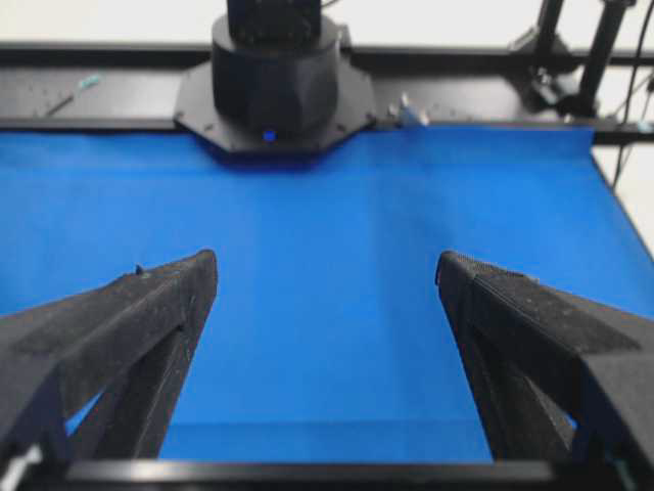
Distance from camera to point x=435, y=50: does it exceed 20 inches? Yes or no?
Yes
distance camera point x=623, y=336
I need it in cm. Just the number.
9.9
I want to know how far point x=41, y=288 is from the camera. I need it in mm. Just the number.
487
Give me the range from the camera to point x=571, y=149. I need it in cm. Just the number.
62.5
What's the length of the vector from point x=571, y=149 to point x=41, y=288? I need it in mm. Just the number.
489
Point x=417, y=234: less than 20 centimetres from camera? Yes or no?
No
